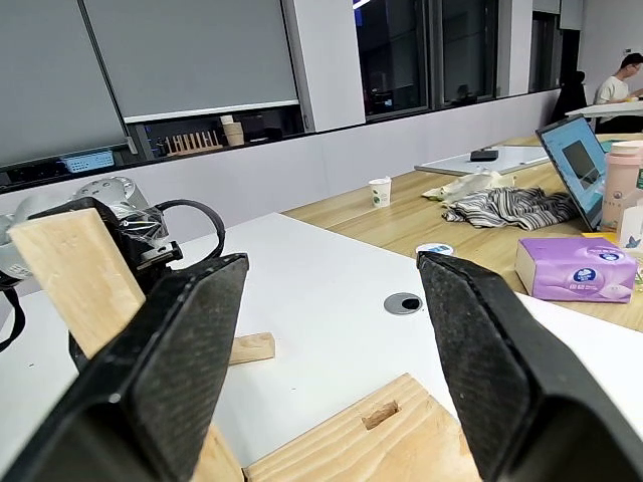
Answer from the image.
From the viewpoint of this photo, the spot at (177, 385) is 2.4 inches away.
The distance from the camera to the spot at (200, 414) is 2.7 inches.
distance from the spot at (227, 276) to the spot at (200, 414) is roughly 1.3 inches
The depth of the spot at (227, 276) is 3.3 inches.
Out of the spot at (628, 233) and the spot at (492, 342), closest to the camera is the spot at (492, 342).
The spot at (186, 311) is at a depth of 2.5 inches.
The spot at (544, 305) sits 16.2 inches from the camera.
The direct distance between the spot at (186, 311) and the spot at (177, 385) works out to 0.6 inches.
